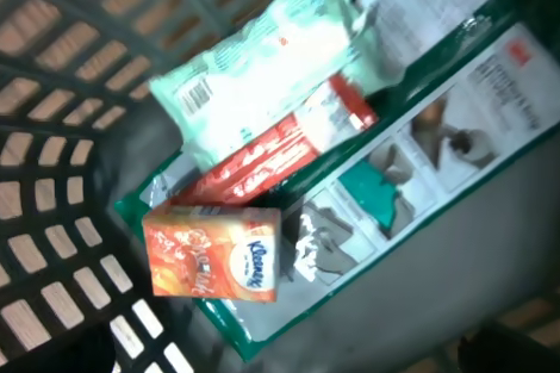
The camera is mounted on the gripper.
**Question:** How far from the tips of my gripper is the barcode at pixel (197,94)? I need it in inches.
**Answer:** 6.7

